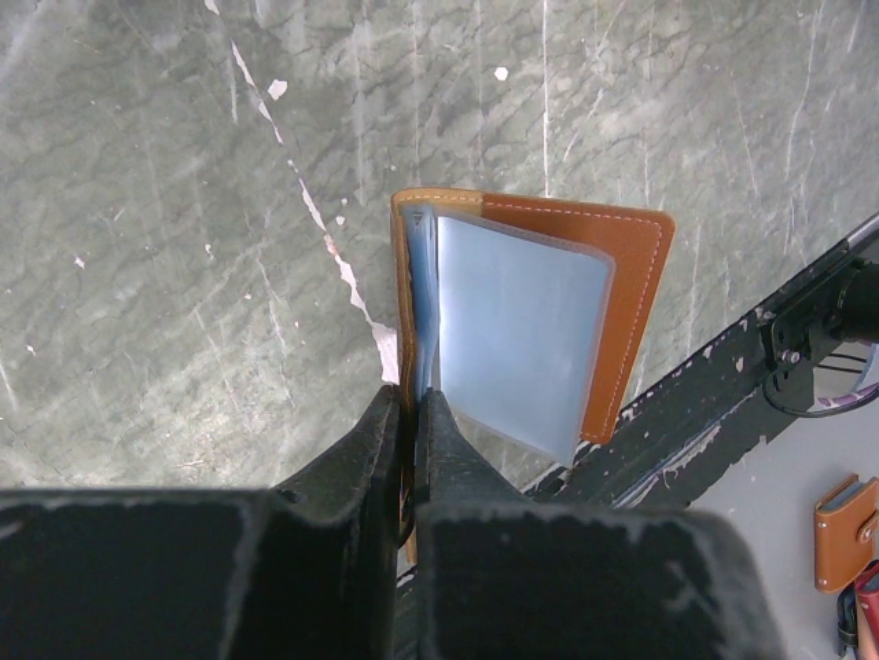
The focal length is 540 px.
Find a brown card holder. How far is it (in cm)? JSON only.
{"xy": [846, 516], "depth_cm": 50.5}
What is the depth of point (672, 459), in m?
0.392
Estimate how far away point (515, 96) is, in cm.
27.6
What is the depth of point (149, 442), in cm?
23.3
